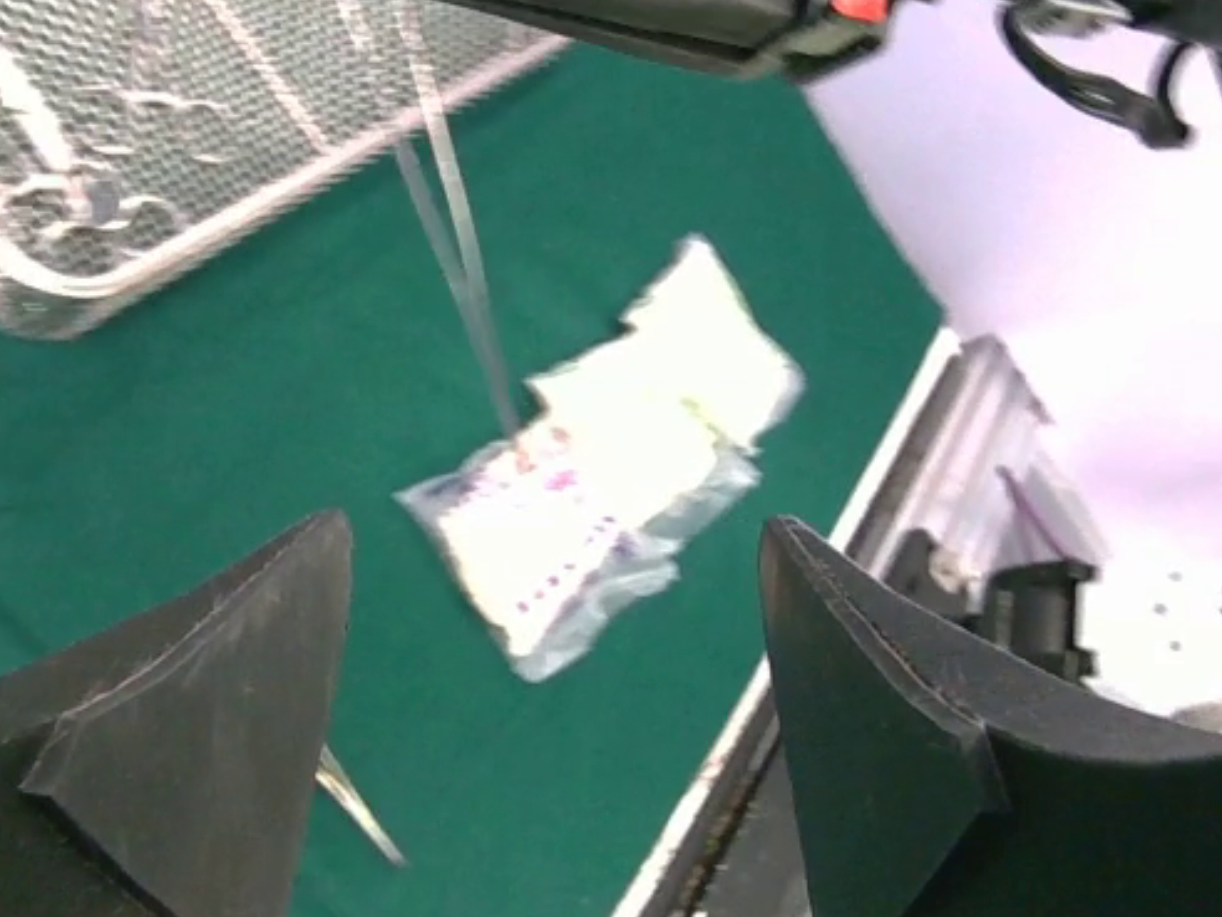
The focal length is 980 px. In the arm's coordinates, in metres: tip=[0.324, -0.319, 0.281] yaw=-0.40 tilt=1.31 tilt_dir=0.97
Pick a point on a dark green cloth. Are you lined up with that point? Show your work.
Dark green cloth: pixel (6, 495)
Where the gripper would land if lowered straight down: (131, 680)
Error right in the picture ≈ -0.051 m
Error up in the picture ≈ 0.058 m
Picture right, in the arm's axes = (cos(yaw), sin(yaw)) = (cos(-0.40), sin(-0.40)) = (0.921, -0.389)
Picture up, in the arm's axes = (-sin(yaw), cos(yaw)) = (0.389, 0.921)
Move = error right · picture right + error up · picture up = -0.051 · (0.921, -0.389) + 0.058 · (0.389, 0.921) = (-0.024, 0.073) m
New position = tip + move = (0.324, -0.319) + (-0.024, 0.073) = (0.300, -0.246) m
Length of the move = √((-0.024)² + 0.073²) = 0.077 m
Lined up (within 0.02 m)? 0.077 ≥ 0.02, so no
